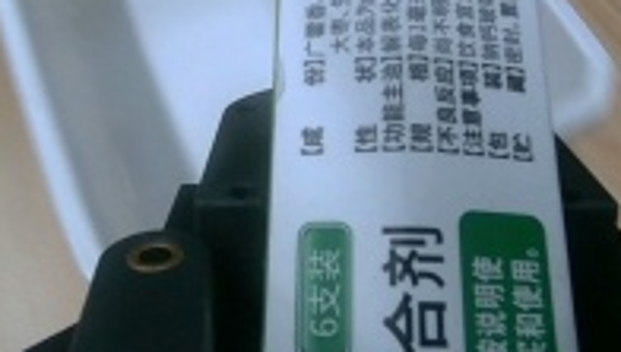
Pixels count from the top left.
- Between the spot at pixel (121,163) and the spot at pixel (426,185), which is at greater depth?
= spot at pixel (121,163)
- Looking at this photo, what's the depth of the spot at pixel (90,14)? (Unit: centimetres) Number only.
= 34.3
- What's the front-to-back distance from the spot at pixel (518,103) to the spot at pixel (55,90), relative to the camera? (Unit: centimetres) Number only.
= 16.1
- Report the depth value at the spot at pixel (236,185). (Unit: centimetres) Number only.
= 8.4
- How much distance separates the camera from the spot at pixel (400,280)? (Unit: centimetres) Number only.
= 7.0
